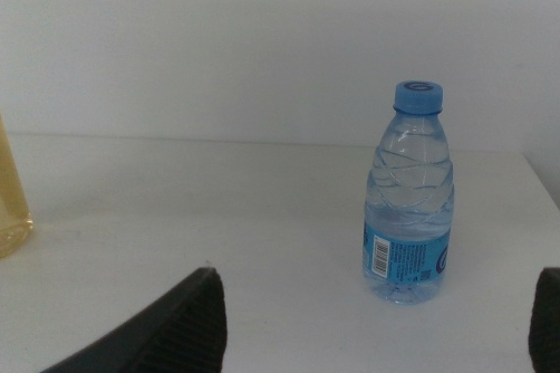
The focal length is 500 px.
Would a small move of the gripper to the camera's right take it farther from the yellow tea bottle at (13, 222)?
A) no
B) yes
Answer: B) yes
Viewed from the camera, which direction does the blue cap at (417, 94) move if it trades places with the yellow tea bottle at (13, 222): left or right?
A) left
B) right
Answer: A) left
With a gradient filter shading the lower part of the frame, which of the blue cap at (417, 94) or the yellow tea bottle at (13, 222) receives heavier shading?
A) the blue cap
B) the yellow tea bottle
Answer: B) the yellow tea bottle
Would cropping away the right half of the photo leave the blue cap at (417, 94) in it?
A) yes
B) no
Answer: B) no
Sliding a ruler held flat across the picture from its top edge downward, which of the yellow tea bottle at (13, 222) or the blue cap at (417, 94) does the ruler reach first?
A) the blue cap
B) the yellow tea bottle
Answer: A) the blue cap
